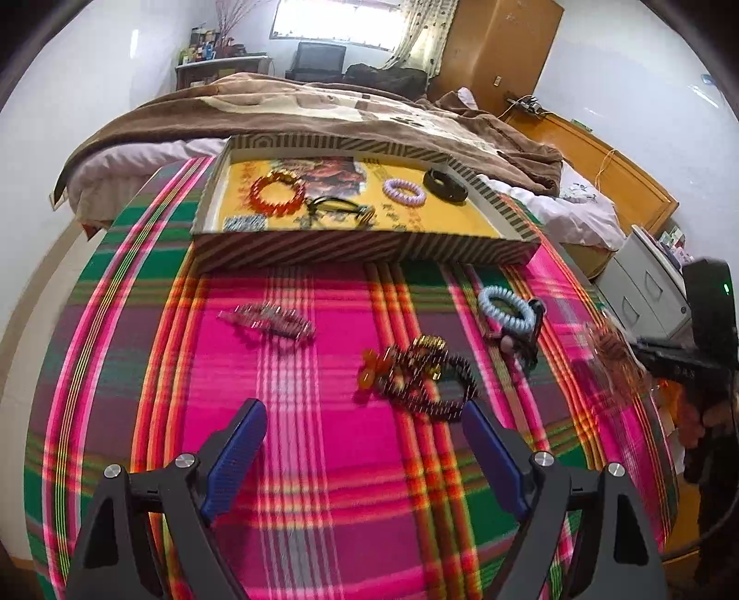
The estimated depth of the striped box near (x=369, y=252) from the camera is 21 centimeters.
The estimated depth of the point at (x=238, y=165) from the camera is 29 centimeters.
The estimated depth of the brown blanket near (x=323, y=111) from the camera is 72 centimeters.
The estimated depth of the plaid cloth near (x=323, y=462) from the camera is 12 centimeters.
